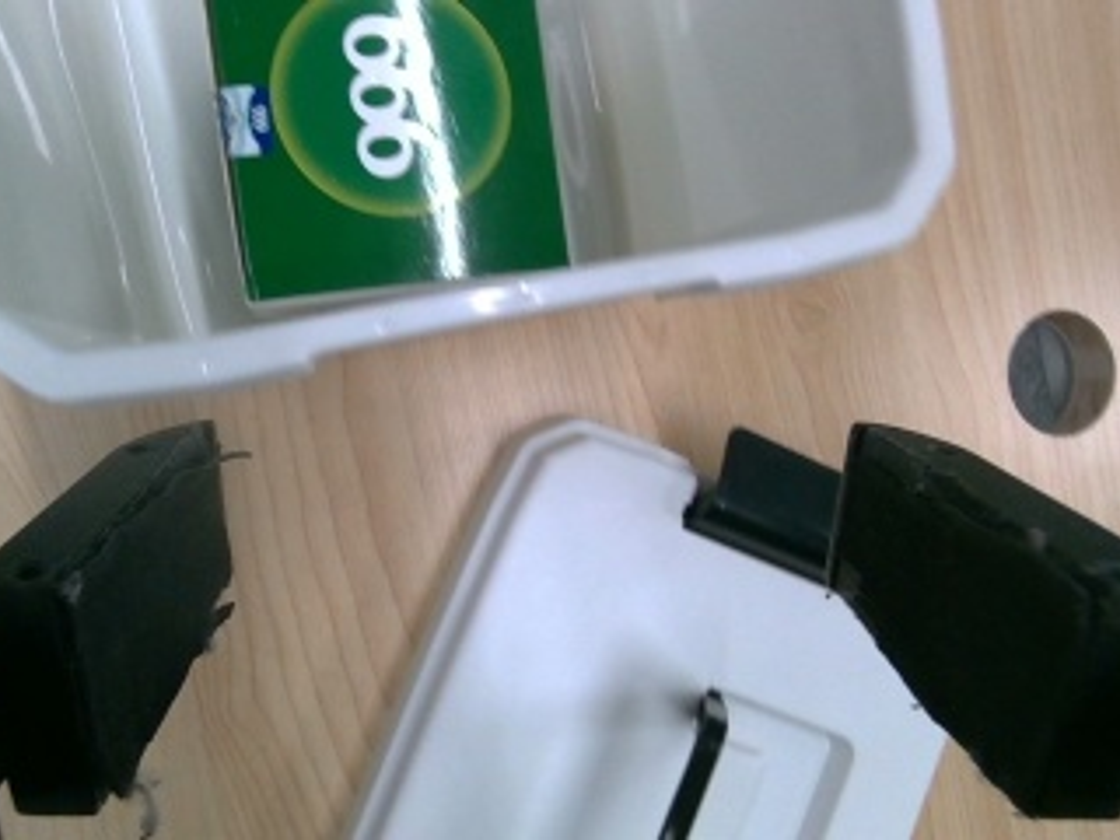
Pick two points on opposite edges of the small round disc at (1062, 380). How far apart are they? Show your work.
Actual size: about 5.0 cm
Edges: (1062, 309), (1062, 435)
Apparent size = 435 - 309 = 126 px
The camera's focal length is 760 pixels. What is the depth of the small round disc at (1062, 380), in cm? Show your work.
Depth = focal length * actual size / apparent size = 760 * 5.0 / 126 = 30.2 cm
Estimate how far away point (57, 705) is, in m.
0.065
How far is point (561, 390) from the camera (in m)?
0.262
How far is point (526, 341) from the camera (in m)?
0.260
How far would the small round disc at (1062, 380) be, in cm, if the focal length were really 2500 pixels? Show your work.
Depth = focal length * actual size / apparent size = 2500 * 5.0 / 126 = 99.2 cm
